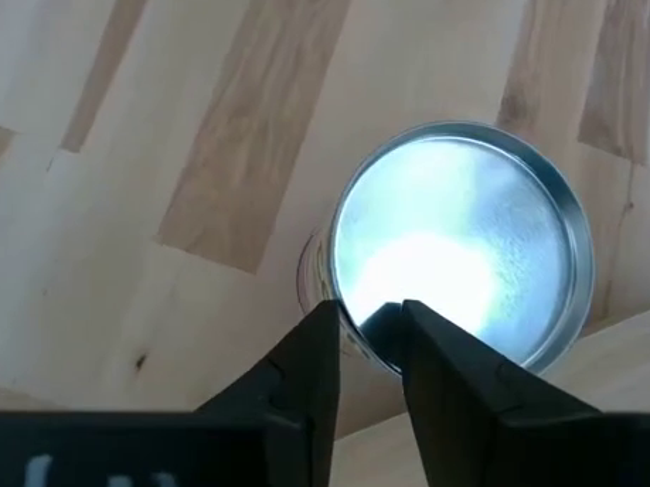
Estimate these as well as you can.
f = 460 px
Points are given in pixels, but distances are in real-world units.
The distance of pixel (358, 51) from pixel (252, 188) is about 0.087 m.
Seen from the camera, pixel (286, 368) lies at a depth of 0.069 m.
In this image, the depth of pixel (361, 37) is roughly 0.227 m.
